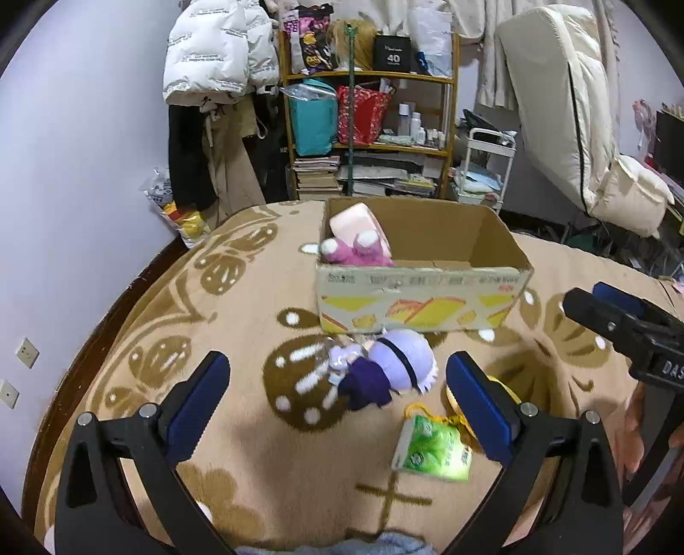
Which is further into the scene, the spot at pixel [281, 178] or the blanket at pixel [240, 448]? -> the spot at pixel [281, 178]
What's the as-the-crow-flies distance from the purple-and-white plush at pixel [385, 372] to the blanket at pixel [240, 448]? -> About 0.173 meters apart.
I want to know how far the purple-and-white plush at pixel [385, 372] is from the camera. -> Its depth is about 0.251 meters.
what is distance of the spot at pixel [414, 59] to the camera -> It's about 0.761 meters away.
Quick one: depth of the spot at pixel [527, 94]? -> Maybe 0.633 meters.
